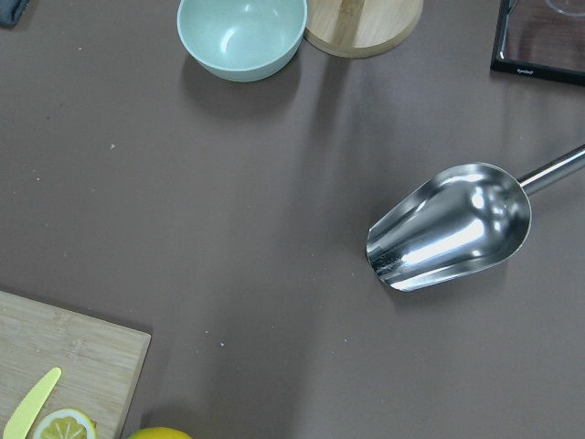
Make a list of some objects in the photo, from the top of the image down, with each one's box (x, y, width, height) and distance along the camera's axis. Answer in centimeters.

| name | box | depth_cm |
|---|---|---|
| round wooden board | [304, 0, 119, 58] | 46.9 |
| light green bowl | [177, 0, 130, 82] | 48.3 |
| metal scoop | [367, 145, 218, 146] | 39.4 |
| wooden cutting board | [0, 292, 150, 147] | 39.6 |
| yellow knife | [3, 368, 58, 71] | 38.2 |

